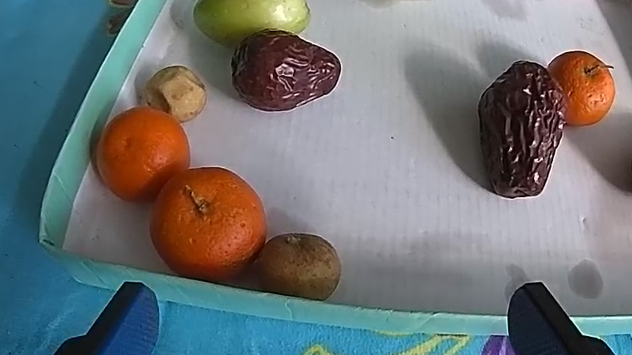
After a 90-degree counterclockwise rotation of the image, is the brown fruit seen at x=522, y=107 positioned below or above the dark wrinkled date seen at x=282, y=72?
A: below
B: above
B
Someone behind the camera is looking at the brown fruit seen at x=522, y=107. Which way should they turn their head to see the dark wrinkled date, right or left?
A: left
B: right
A
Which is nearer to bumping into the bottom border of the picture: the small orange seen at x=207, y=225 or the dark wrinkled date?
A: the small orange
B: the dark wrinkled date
A
